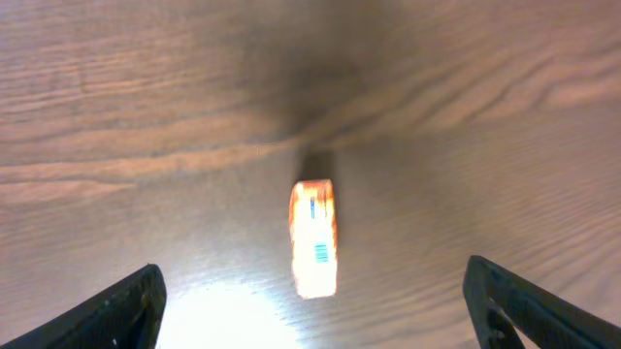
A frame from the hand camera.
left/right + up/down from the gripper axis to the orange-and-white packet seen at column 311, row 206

Right 0.1 inches; down 1.4 inches.

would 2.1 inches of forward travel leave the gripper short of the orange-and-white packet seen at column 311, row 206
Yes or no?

Yes.

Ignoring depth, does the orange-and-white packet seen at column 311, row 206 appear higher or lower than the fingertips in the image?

Higher.

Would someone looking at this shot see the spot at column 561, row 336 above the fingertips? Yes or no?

No.

